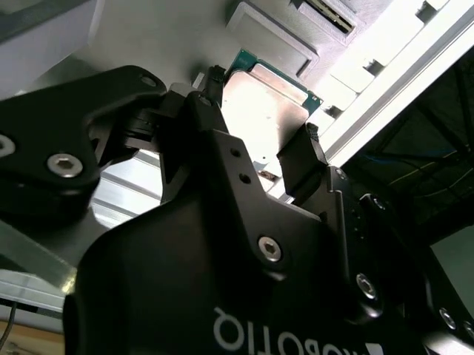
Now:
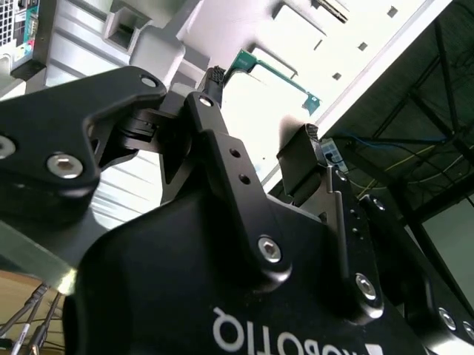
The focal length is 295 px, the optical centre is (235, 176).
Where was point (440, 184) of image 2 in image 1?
[447, 199]
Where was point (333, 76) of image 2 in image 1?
[329, 112]
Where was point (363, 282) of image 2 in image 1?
on the gripper
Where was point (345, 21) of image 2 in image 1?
[348, 29]
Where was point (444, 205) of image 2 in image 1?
[453, 227]
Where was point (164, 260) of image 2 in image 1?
on the gripper
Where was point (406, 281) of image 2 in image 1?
on the gripper
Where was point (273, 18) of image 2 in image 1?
[228, 23]
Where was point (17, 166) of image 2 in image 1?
on the gripper
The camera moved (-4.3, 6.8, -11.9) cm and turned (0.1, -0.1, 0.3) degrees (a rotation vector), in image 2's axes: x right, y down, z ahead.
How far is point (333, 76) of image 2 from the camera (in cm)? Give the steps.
In image 1: (329, 112)
Lens distortion: small
With the camera's turn undone = (329, 112) rotated by (-0.1, 0.1, -0.3) degrees = (329, 112)
Disparity in y = 112 - 76 = 36 px
Pixels from centre = 112 - 176 = -64 px
Depth = (focal length · move down - pixels from centre · move ahead) / disparity = (295 · 6.8 - (-64) · (-11.9)) / 36 = (2006 - 761.6) / 36 = 1244.4 / 36 = 34.6 cm
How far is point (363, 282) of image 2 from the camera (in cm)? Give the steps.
In image 1: it moves with the camera, so can't triangulate
Depth by eye ≈ 7.9 cm
